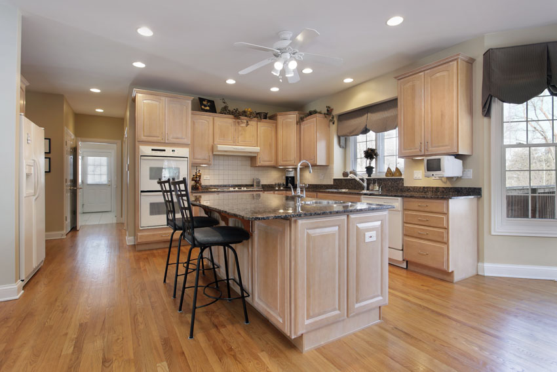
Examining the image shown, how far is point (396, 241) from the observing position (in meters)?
3.48

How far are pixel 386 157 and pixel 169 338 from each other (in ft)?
12.8

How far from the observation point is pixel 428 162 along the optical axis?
130 inches

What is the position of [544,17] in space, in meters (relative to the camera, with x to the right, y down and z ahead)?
(2.60, -1.64, 2.78)

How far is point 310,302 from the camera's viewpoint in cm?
176

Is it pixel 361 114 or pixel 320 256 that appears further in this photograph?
pixel 361 114

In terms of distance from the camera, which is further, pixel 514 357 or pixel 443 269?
pixel 443 269

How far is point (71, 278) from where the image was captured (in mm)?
3074

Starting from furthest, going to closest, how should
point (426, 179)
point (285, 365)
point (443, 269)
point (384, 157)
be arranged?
point (384, 157)
point (426, 179)
point (443, 269)
point (285, 365)

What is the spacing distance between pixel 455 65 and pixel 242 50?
2.42 meters

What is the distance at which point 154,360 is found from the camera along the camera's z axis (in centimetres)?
167

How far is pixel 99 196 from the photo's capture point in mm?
9188

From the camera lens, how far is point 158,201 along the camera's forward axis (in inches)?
174

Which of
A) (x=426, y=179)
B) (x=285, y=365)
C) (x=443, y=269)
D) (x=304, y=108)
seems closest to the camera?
(x=285, y=365)

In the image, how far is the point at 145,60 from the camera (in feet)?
12.3

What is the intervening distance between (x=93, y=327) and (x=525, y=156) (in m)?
4.33

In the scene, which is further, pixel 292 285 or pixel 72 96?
pixel 72 96

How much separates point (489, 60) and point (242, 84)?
337 cm

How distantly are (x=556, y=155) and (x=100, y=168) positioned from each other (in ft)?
34.8

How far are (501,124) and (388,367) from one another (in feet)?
9.46

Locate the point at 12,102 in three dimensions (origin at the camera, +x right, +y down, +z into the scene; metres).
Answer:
(-2.38, -0.75, 2.55)

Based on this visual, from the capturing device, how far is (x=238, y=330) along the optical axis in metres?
2.00

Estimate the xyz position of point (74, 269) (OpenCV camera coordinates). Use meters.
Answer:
(-2.41, 0.99, 3.37)
